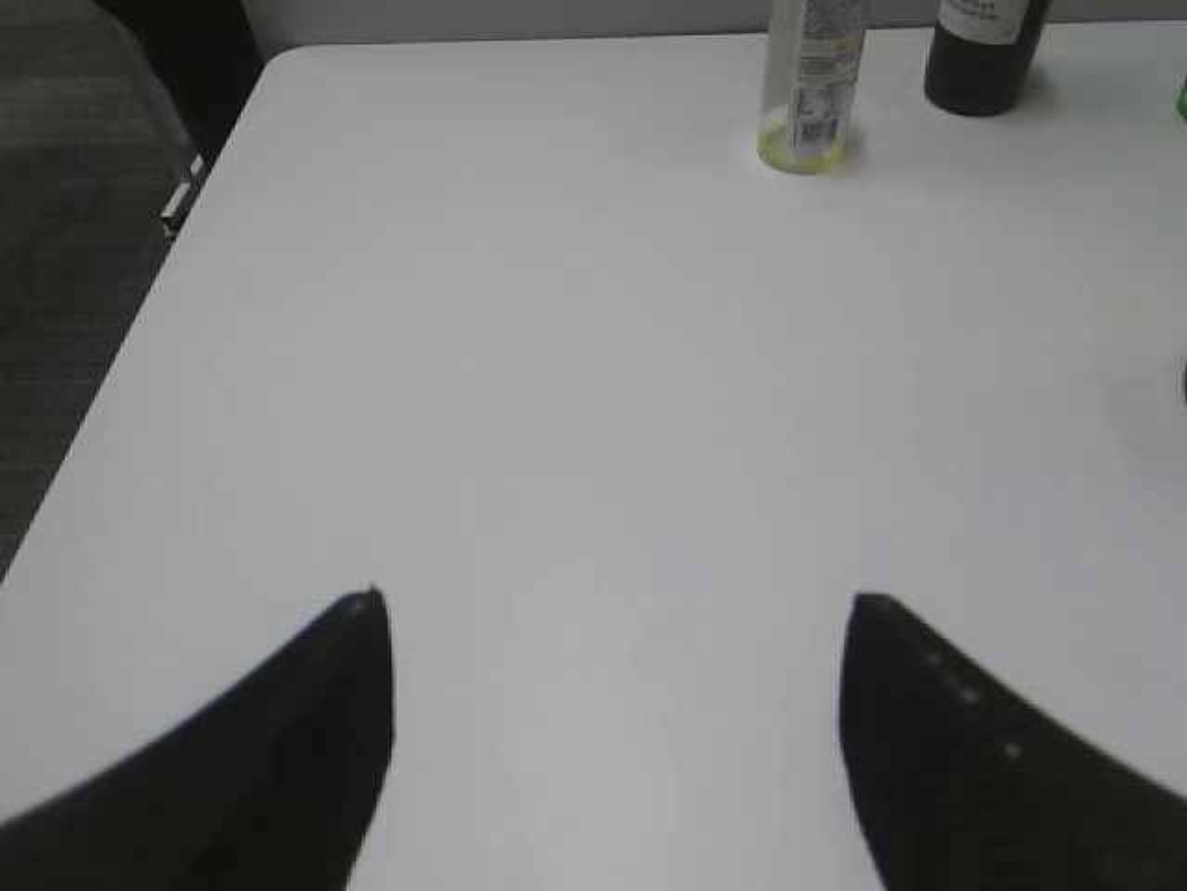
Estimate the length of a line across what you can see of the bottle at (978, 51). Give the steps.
Real size ≈ 5.9 cm
Endpoints: (934, 41), (1030, 63)
Size in pixels = √((1030 − 934)² + (63 − 41)²) = 98 px
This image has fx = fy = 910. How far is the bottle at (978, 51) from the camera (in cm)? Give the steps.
Distance from the camera = focal length × real size / size in pixels = 910 × 5.9 / 98 = 54.8 cm
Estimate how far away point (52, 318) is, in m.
1.609
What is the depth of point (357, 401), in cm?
47.7
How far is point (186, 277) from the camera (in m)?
0.555
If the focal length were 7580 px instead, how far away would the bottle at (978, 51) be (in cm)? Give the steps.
Distance from the camera = focal length × real size / size in pixels = 7580 × 5.9 / 98 = 456.3 cm
